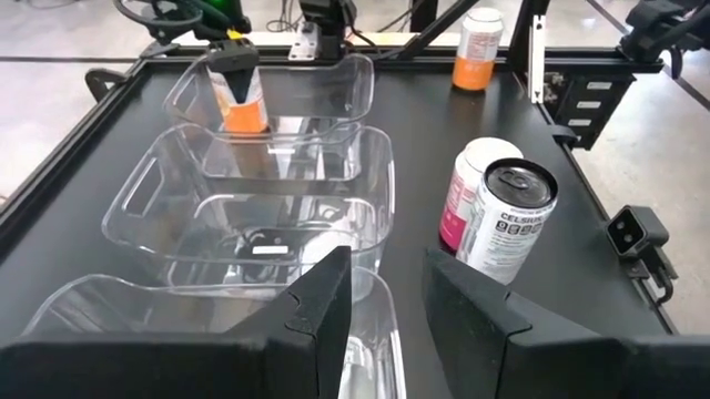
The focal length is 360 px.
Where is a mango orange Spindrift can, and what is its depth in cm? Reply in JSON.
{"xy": [482, 29], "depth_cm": 59.4}
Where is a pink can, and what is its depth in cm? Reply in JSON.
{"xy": [486, 150], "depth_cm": 35.2}
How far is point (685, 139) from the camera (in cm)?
202.7
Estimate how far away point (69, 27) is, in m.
3.38
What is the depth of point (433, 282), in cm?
9.5
